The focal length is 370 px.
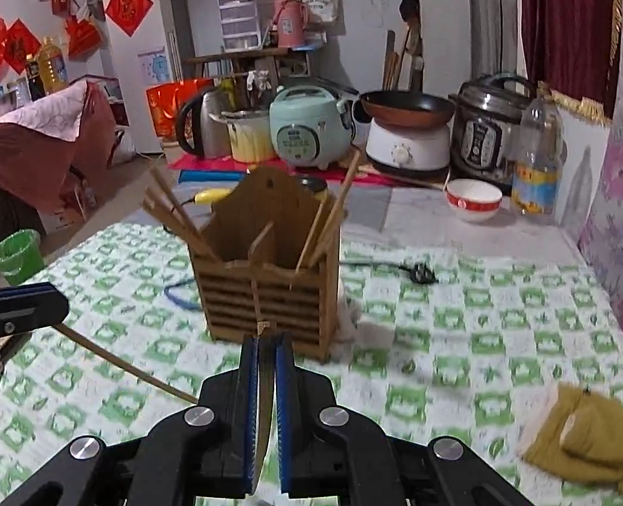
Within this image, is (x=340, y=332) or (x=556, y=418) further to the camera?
(x=340, y=332)

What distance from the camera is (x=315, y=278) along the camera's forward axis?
339 millimetres

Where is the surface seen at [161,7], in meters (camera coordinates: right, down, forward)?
(-0.928, -1.621, 1.863)

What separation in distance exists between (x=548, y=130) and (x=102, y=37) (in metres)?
3.094

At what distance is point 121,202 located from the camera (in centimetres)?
194.5

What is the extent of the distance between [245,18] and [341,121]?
1.470 meters

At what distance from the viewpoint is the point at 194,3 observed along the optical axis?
6.825 ft

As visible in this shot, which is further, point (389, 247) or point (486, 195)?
point (486, 195)

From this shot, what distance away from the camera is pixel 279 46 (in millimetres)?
1877

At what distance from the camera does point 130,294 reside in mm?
497

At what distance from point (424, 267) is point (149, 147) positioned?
8.630 ft

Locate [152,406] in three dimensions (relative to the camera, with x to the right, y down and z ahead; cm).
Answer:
(-15.9, 15.8, 32.7)

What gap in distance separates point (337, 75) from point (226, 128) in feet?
4.901

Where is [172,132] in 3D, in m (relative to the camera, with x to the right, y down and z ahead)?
(-0.816, -0.729, 1.999)

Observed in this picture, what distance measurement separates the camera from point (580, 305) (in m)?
0.431

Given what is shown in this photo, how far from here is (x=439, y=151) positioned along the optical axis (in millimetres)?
848

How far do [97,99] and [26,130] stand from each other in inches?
21.41

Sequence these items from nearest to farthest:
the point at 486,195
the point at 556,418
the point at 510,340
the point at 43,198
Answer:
1. the point at 556,418
2. the point at 510,340
3. the point at 486,195
4. the point at 43,198

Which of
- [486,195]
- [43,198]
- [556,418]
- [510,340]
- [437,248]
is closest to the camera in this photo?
[556,418]

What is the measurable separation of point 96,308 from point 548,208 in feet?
2.782

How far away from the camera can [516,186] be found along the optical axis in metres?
0.689

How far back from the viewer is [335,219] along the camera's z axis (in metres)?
0.285

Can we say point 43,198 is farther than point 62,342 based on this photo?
Yes
